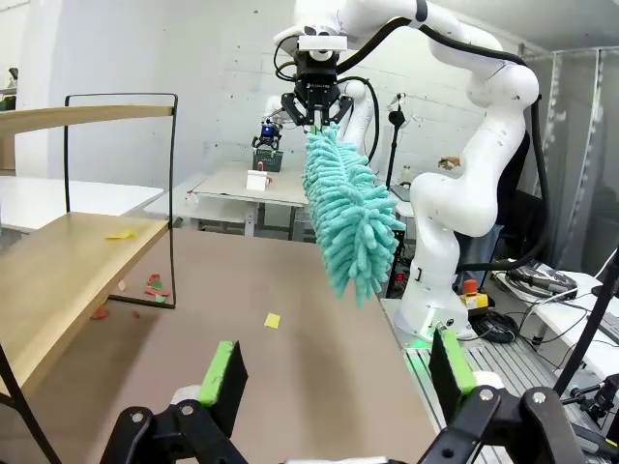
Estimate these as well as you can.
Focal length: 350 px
Please tell me the depth of the spot at pixel <40, 199> as seen from the camera. (in centimetres)
103.6 cm
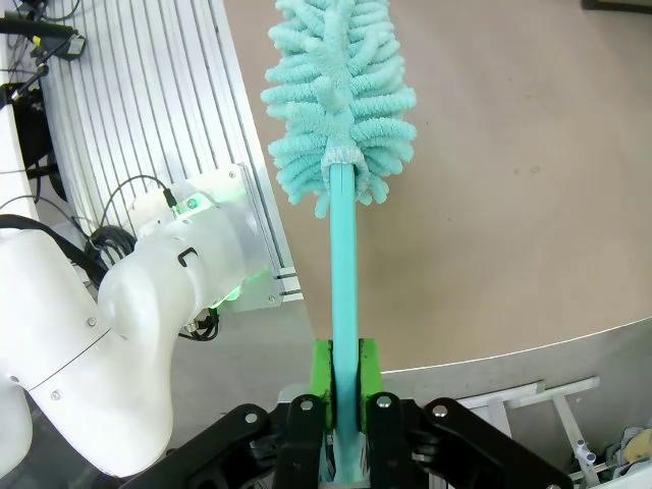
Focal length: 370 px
Please tell me the depth of the spot at pixel <642, 257> as seen from the camera. (in centimetres)
33.8 cm
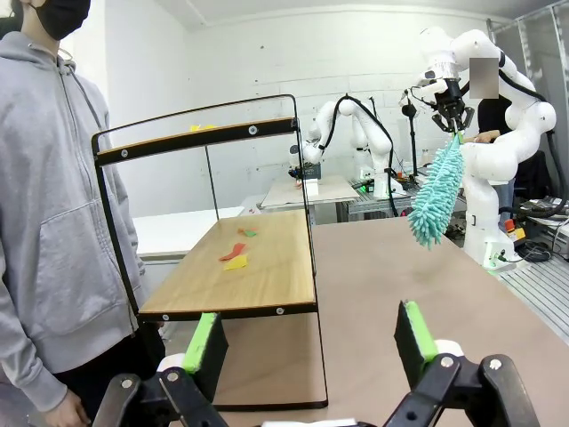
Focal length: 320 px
Please tell me the depth of the spot at pixel <212, 92> as seen from the camera. (in centimetres)
334.4 cm
